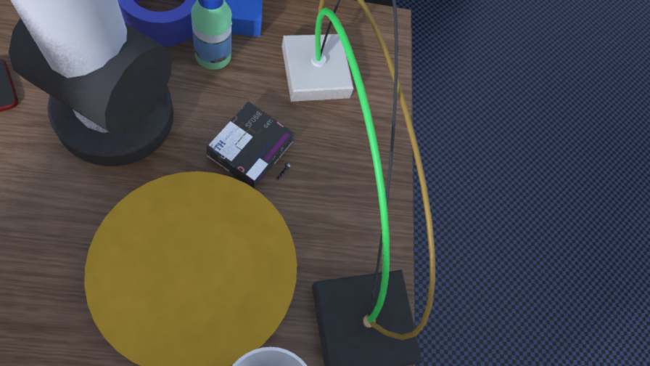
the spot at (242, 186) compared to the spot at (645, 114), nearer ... The spot at (242, 186).
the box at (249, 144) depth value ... 643 mm.
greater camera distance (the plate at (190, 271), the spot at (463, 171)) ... The spot at (463, 171).
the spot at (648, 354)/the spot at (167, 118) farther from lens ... The spot at (648, 354).
